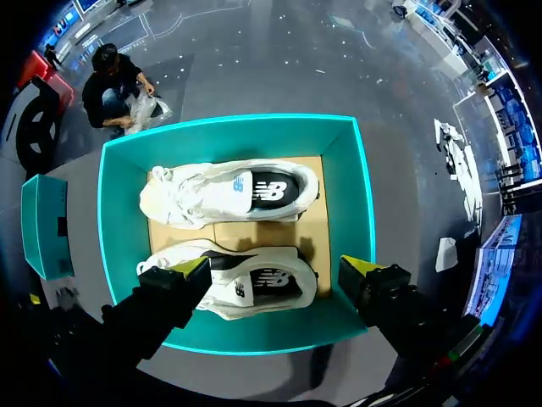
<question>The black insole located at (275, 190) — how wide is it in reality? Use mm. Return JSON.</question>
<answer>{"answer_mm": 66}</answer>
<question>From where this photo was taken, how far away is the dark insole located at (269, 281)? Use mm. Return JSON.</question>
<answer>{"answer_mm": 260}</answer>
